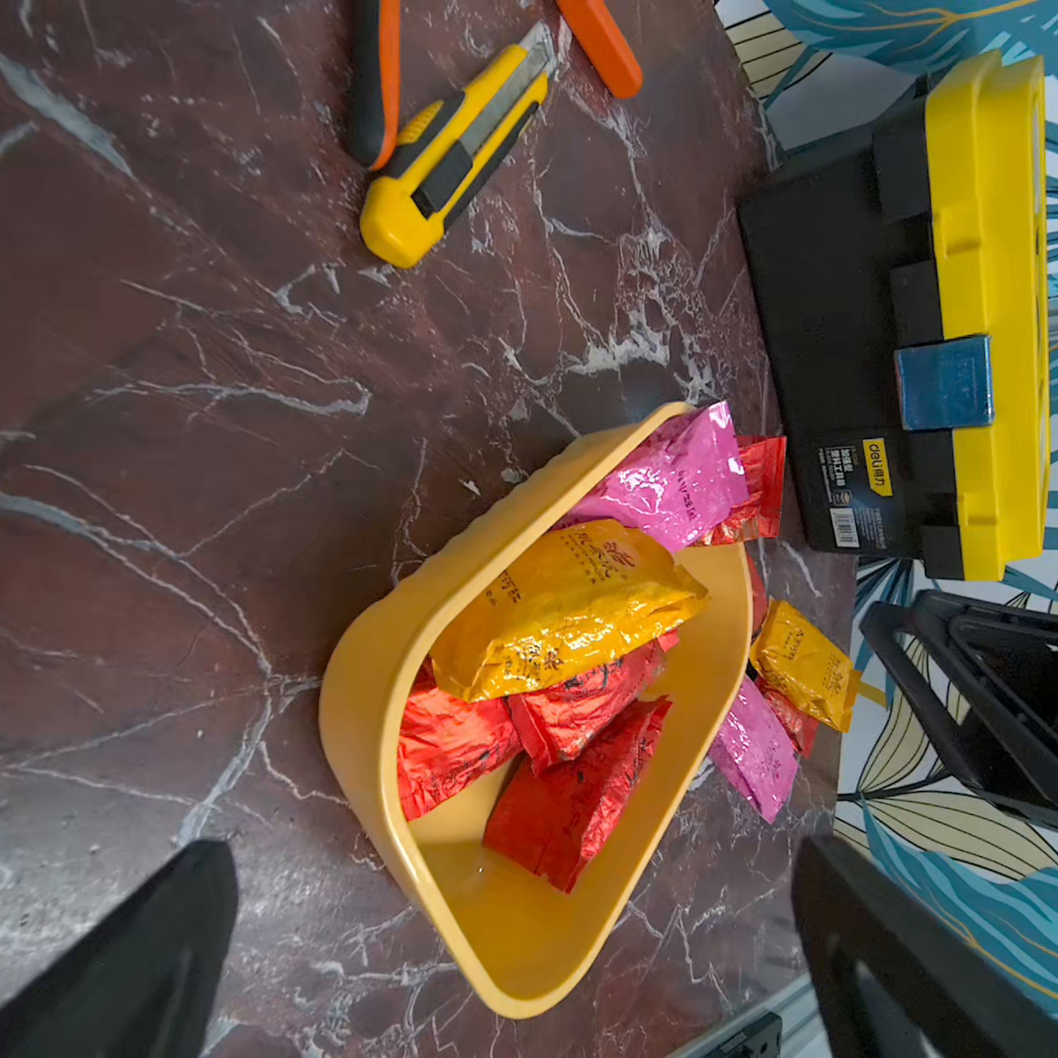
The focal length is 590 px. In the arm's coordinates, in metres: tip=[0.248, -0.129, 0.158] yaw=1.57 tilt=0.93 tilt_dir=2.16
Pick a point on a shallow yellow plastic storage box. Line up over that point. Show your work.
Shallow yellow plastic storage box: pixel (524, 935)
Going straight down, the gripper lands at: (180, 693)
Offset right in the image ≈ 0.114 m
Offset up in the image ≈ -0.108 m
Image right, in the arm's axes = (cos(yaw), sin(yaw)) = (cos(1.57), sin(1.57)) = (0.001, 1.000)
Image up, in the arm's axes = (-sin(yaw), cos(yaw)) = (-1.000, 0.001)
Move = offset right × image right + offset up × image up = 0.114 × (0.001, 1.000) + (-0.108) × (-1.000, 0.001) = (0.108, 0.114) m
Target = tip + move = (0.248, -0.129) + (0.108, 0.114) = (0.356, -0.015) m
Length of the move = √(0.108² + 0.114²) = 0.157 m
Lined up before the move (within 0.02 m)? 0.157 ≥ 0.02, so no
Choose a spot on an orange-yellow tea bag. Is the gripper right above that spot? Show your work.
Orange-yellow tea bag: pixel (594, 589)
Going straight down, the gripper lands at: (180, 693)
Offset right in the image ≈ 0.121 m
Offset up in the image ≈ 0.027 m
Image right, in the arm's axes = (cos(yaw), sin(yaw)) = (cos(1.57), sin(1.57)) = (0.001, 1.000)
Image up, in the arm's axes = (-sin(yaw), cos(yaw)) = (-1.000, 0.001)
Move = offset right × image right + offset up × image up = 0.121 × (0.001, 1.000) + 0.027 × (-1.000, 0.001) = (-0.027, 0.121) m
Target = tip + move = (0.248, -0.129) + (-0.027, 0.121) = (0.221, -0.008) m
Length of the move = √((-0.027)² + 0.121²) = 0.124 m
Lined up (within 0.02 m)? 0.124 ≥ 0.02, so no
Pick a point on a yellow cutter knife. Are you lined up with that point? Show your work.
Yellow cutter knife: pixel (458, 137)
Going straight down, the gripper lands at: (180, 693)
Offset right in the image ≈ 0.101 m
Offset up in the image ≈ 0.202 m
Image right, in the arm's axes = (cos(yaw), sin(yaw)) = (cos(1.57), sin(1.57)) = (0.001, 1.000)
Image up, in the arm's axes = (-sin(yaw), cos(yaw)) = (-1.000, 0.001)
Move = offset right × image right + offset up × image up = 0.101 × (0.001, 1.000) + 0.202 × (-1.000, 0.001) = (-0.202, 0.101) m
Target = tip + move = (0.248, -0.129) + (-0.202, 0.101) = (0.046, -0.028) m
Length of the move = √((-0.202)² + 0.101²) = 0.226 m
Lined up (within 0.02 m)? 0.226 ≥ 0.02, so no
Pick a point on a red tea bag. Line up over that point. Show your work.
Red tea bag: pixel (558, 809)
Going straight down, the gripper lands at: (180, 693)
Offset right in the image ≈ 0.143 m
Offset up in the image ≈ -0.071 m
Image right, in the arm's axes = (cos(yaw), sin(yaw)) = (cos(1.57), sin(1.57)) = (0.001, 1.000)
Image up, in the arm's axes = (-sin(yaw), cos(yaw)) = (-1.000, 0.001)
Move = offset right × image right + offset up × image up = 0.143 × (0.001, 1.000) + (-0.071) × (-1.000, 0.001) = (0.071, 0.143) m
Target = tip + move = (0.248, -0.129) + (0.071, 0.143) = (0.319, 0.014) m
Length of the move = √(0.071² + 0.143²) = 0.160 m
Lined up before the move (within 0.02 m)? 0.160 ≥ 0.02, so no
